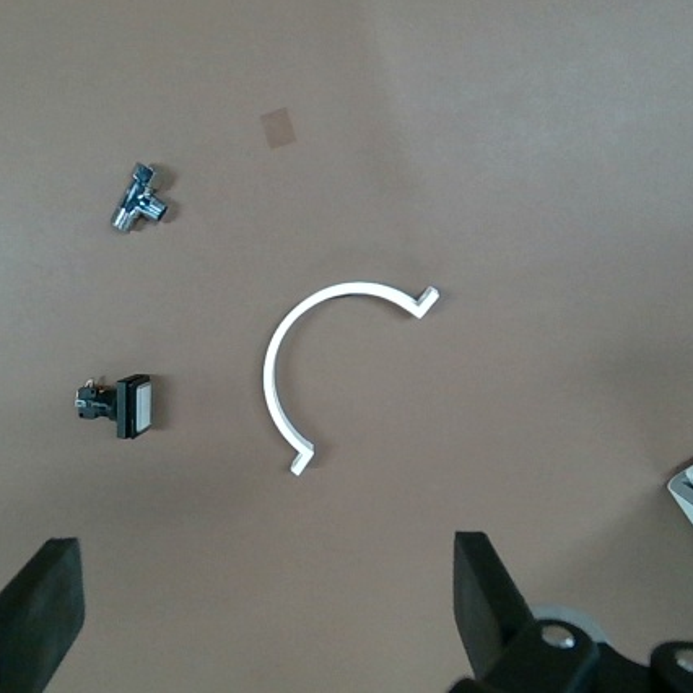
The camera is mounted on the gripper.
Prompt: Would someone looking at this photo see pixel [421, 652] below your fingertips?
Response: Yes.

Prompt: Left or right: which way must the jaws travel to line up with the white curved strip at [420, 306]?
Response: I'm going with right.

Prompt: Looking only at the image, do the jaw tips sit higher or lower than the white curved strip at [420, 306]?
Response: In the image, the jaw tips appear lower than the white curved strip at [420, 306].

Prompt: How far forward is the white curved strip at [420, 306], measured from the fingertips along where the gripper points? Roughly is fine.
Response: The white curved strip at [420, 306] is 37cm ahead.

